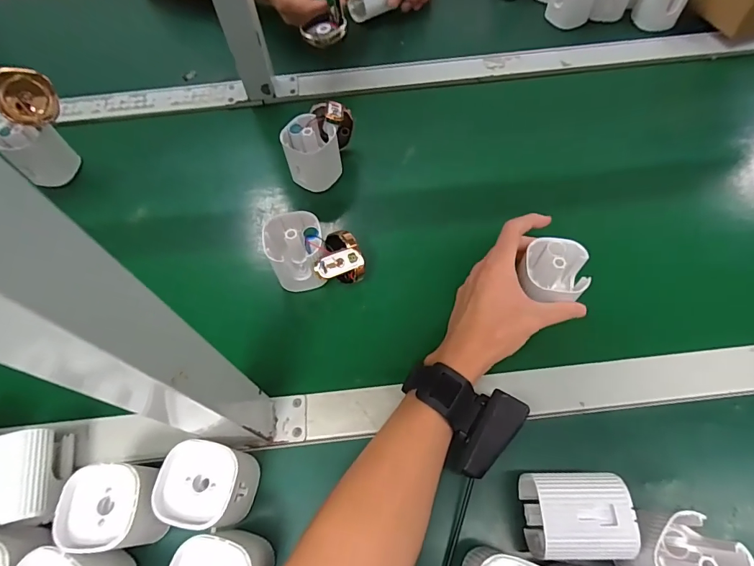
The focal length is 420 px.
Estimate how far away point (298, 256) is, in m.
0.39
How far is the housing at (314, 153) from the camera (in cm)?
48.0
